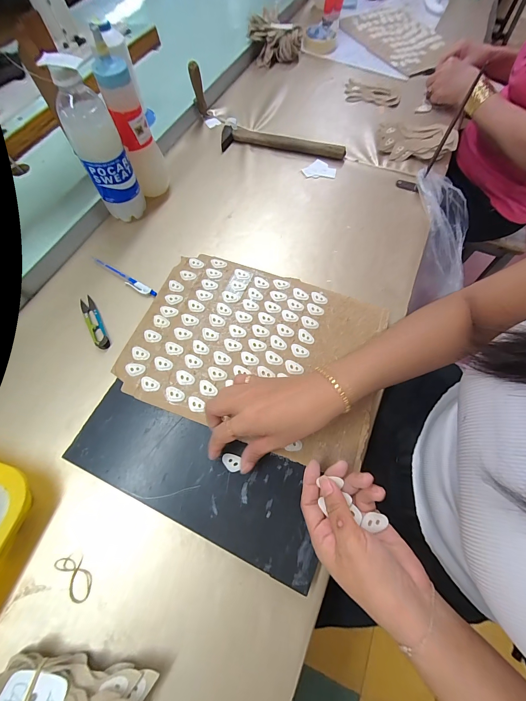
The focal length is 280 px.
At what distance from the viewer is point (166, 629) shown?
285mm

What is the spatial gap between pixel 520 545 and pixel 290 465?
20.1 centimetres

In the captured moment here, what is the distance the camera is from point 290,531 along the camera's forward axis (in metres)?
0.303

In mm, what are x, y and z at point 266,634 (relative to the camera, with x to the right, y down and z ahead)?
(4, 292, 293)

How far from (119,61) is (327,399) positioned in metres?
0.497

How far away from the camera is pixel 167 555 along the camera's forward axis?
1.020ft

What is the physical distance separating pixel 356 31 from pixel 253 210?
0.744 metres

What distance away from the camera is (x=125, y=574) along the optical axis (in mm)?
303

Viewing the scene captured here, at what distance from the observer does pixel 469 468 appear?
21.2cm

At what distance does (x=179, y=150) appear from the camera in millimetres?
575

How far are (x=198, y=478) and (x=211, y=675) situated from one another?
0.179 m

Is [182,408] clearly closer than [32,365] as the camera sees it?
Yes

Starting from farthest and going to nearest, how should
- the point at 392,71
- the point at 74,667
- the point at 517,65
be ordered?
the point at 392,71 → the point at 517,65 → the point at 74,667

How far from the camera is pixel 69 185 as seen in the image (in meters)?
0.500

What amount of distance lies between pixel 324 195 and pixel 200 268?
29.2 cm

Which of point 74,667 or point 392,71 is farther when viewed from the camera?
point 392,71

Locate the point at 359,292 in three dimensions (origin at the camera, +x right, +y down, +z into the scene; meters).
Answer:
(0.154, -0.092, 0.455)

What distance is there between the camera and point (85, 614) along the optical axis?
0.944ft

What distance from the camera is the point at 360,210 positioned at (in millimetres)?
523

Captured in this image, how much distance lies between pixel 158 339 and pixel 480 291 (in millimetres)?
382

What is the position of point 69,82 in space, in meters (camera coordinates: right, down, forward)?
(-0.225, -0.311, 0.331)

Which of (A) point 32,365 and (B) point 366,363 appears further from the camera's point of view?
(A) point 32,365

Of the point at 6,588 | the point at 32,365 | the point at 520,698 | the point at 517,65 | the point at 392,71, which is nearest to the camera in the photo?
the point at 520,698
